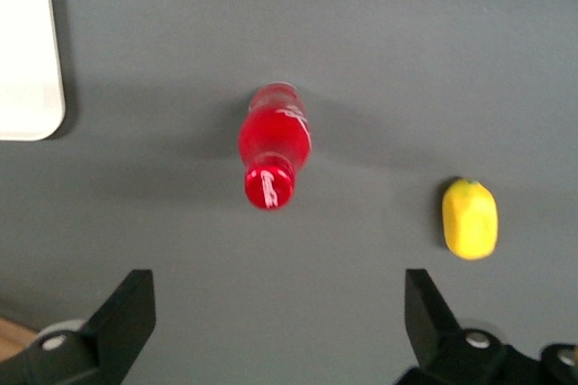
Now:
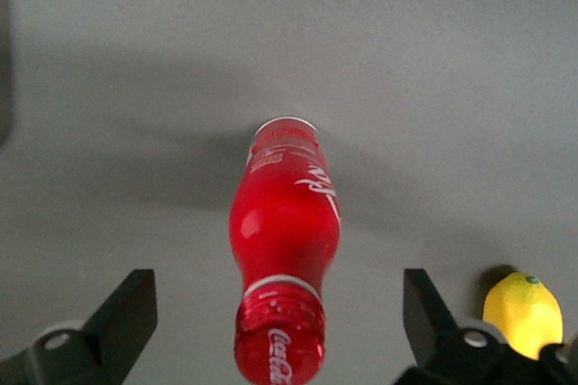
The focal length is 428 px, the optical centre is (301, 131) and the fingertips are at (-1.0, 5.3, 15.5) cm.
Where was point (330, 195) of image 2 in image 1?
[302, 120]
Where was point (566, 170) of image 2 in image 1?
[489, 97]
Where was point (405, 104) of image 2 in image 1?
[359, 61]
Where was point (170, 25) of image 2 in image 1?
[182, 26]
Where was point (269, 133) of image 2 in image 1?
[261, 92]
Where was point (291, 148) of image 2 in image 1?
[275, 97]
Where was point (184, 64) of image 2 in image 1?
[195, 53]
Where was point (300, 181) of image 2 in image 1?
[279, 111]
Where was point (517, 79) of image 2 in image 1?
[440, 32]
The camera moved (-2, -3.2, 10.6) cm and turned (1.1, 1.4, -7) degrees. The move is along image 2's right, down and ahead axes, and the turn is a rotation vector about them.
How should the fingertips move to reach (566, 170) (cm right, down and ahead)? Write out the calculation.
In image 1: (489, 97)
Lens distortion: small
Corrected for the turn = (489, 97) rotated by (-1.1, -1.4, 7) degrees = (479, 128)
Shift in x = 479 - 566 = -87 px
Pixels from centre = 479 - 301 = 178 px
Depth = (focal length × move right - pixels from centre × move ahead) / shift = (428 × (-2) - 178 × 10.6) / (-87) = (-856 - 1886.8) / (-87) = -2742.8 / (-87) = 31.5 cm
Right of the camera ≈ 19.7 cm
Down from the camera ≈ 3.0 cm
From the fingertips = (right, down, depth) - fingertips = (19.7, 3.0, 31.5) - (-1.0, 5.3, 15.5) = (20.7, -2.3, 16.0) cm
Would closing now pinch that exact spot? no
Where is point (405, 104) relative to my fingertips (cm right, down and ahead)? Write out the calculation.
In image 1: (359, 61)
Lens distortion: small
Corrected for the turn = (359, 61) rotated by (-1.1, -1.4, 7) degrees = (356, 77)
Shift in x = 356 - 405 = -49 px
Pixels from centre = 356 - 301 = 55 px
Depth = (focal length × move right - pixels from centre × move ahead) / shift = (428 × (-2) - 55 × 10.6) / (-49) = (-856 - 583) / (-49) = -1439 / (-49) = 29.4 cm
Right of the camera = (x - centre x) × depth / focal length = (405 - 301) × 29.4 / 428 = 7.1 cm
Down from the camera = (y - centre y) × depth / focal length = (104 - 131) × 29.4 / 428 = -1.9 cm
From the fingertips = (right, down, depth) - fingertips = (7.1, -1.9, 29.4) - (-1.0, 5.3, 15.5) = (8.1, -7.2, 13.9) cm
Would closing now pinch that exact spot? no
